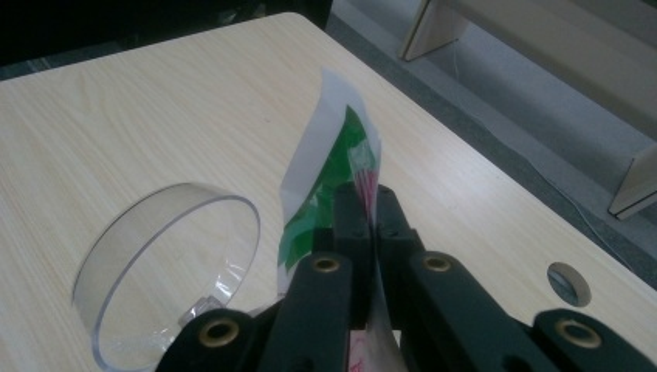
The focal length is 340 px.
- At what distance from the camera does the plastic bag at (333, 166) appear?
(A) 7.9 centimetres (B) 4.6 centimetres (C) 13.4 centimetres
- (C) 13.4 centimetres
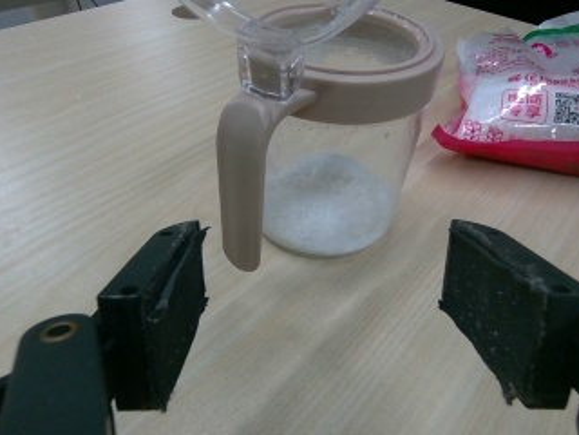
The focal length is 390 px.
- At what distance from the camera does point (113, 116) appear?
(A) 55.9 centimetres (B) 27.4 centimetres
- (B) 27.4 centimetres
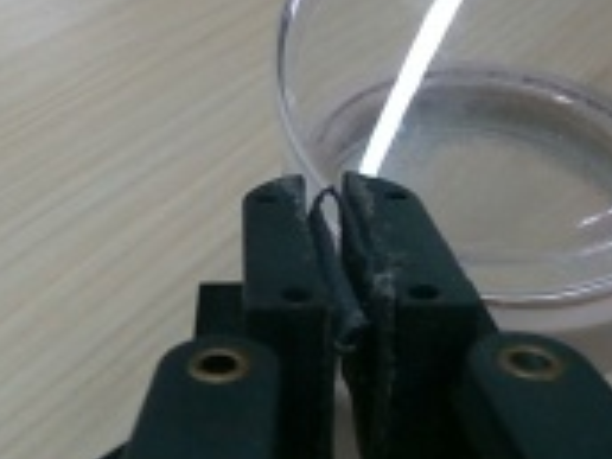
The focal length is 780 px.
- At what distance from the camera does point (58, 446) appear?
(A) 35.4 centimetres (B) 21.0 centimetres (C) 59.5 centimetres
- (B) 21.0 centimetres
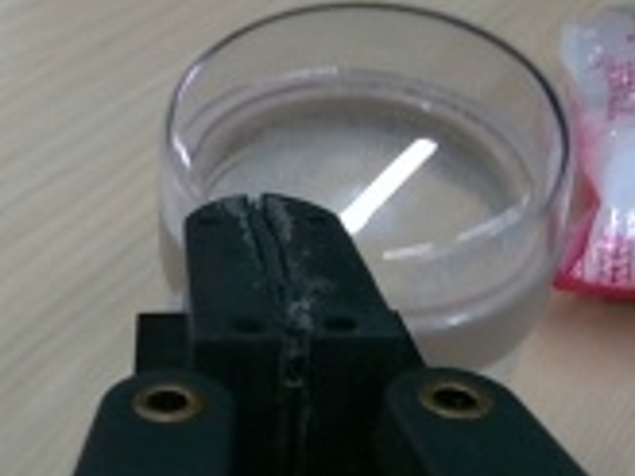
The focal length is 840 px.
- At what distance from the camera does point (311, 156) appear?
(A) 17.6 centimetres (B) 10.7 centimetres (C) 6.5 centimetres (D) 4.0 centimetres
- (A) 17.6 centimetres
